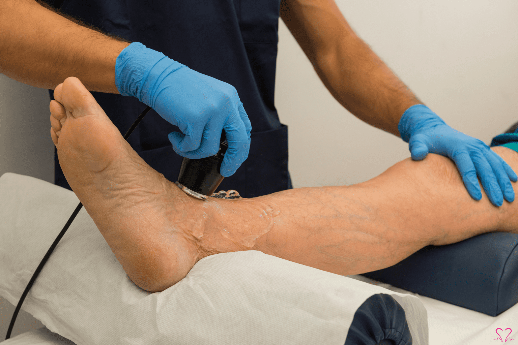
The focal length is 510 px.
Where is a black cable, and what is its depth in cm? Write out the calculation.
Pixel: (59, 239)
Opposite edges: (5, 338), (148, 106)
Apparent size = √((148 - 5)² + (338 - 106)²) = 273 px
Physical size ≈ 29.8 cm
Depth = focal length · physical size / apparent size = 510 · 29.8 / 273 = 55.7 cm
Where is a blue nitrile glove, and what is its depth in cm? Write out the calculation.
Pixel: (186, 104)
Opposite edges: (121, 52), (247, 152)
Apparent size = √((247 - 121)² + (152 - 52)²) = 161 px
Physical size ≈ 17.6 cm
Depth = focal length · physical size / apparent size = 510 · 17.6 / 161 = 55.8 cm
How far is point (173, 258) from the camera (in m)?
0.494
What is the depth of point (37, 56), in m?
0.589
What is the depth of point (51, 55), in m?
0.584
